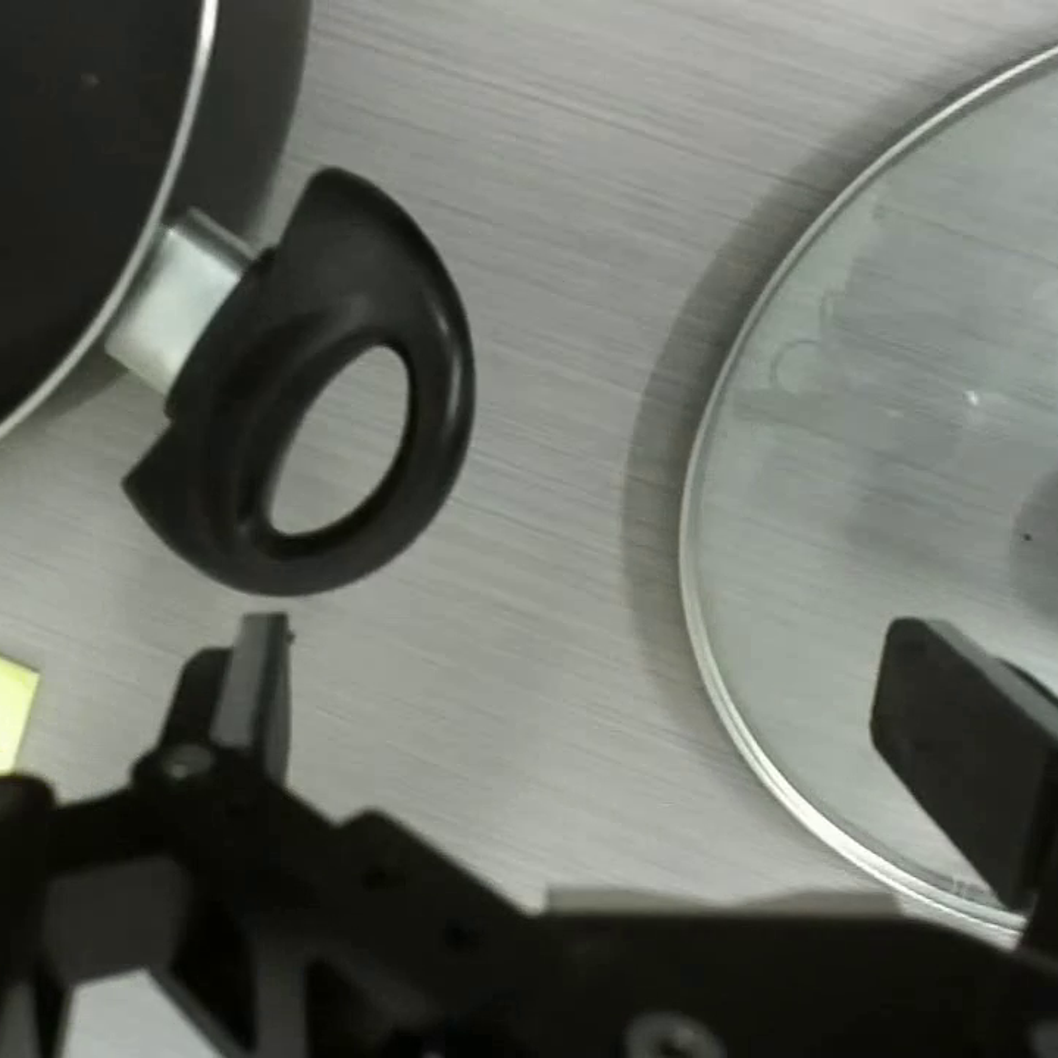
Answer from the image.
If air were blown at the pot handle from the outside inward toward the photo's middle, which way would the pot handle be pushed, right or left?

Right.

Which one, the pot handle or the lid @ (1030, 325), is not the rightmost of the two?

The pot handle.

